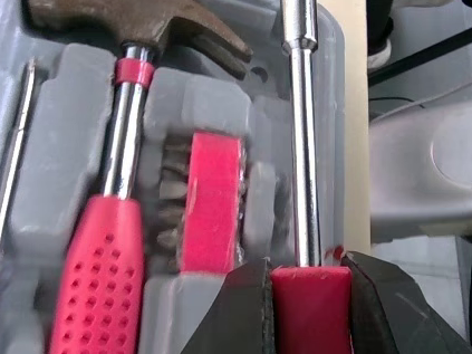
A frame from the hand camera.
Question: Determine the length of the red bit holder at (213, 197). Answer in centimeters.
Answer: That's around 4.3 cm.

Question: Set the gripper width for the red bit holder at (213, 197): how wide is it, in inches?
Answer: About 0.6 in across.

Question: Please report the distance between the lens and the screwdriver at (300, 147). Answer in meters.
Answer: Somewhere near 0.098 m.

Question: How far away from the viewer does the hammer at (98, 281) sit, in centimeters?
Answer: It's 11.3 cm away.

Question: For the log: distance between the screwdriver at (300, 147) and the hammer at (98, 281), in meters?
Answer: Estimated: 0.063 m.

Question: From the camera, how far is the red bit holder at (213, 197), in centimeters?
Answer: Around 12.9 cm.

